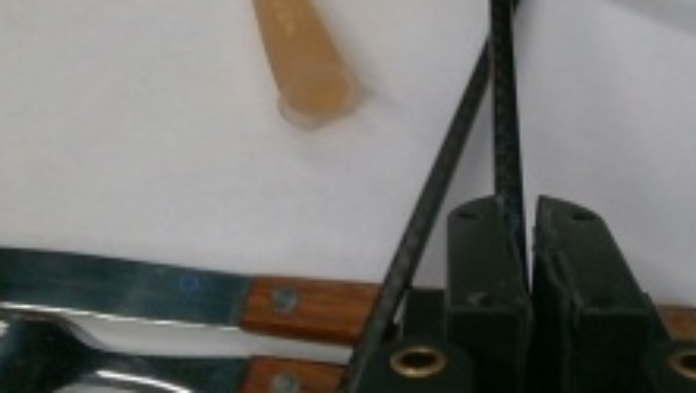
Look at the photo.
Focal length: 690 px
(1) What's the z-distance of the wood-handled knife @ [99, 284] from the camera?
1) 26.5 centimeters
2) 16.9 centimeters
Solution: 2)
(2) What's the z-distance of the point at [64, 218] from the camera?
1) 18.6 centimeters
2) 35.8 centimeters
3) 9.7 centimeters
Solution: 1)
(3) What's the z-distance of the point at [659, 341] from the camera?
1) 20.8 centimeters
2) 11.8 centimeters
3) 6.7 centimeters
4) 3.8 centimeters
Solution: 3)
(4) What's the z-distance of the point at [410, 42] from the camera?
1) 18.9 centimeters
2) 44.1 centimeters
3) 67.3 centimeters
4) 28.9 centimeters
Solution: 1)
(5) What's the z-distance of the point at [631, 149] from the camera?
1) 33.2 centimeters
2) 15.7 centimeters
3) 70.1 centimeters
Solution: 2)
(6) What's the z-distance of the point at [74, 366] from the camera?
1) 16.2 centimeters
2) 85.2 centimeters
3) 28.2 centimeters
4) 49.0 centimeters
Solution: 1)
